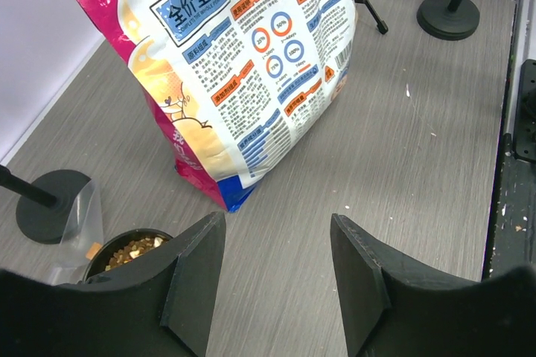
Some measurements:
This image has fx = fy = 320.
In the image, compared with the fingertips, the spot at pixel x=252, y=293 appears lower.
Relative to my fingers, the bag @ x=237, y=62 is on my left.
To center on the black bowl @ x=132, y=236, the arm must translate left.
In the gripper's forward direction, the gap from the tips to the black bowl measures 12.1 cm.
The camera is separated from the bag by 31.7 cm.
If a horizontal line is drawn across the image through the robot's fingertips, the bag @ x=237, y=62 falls above it.
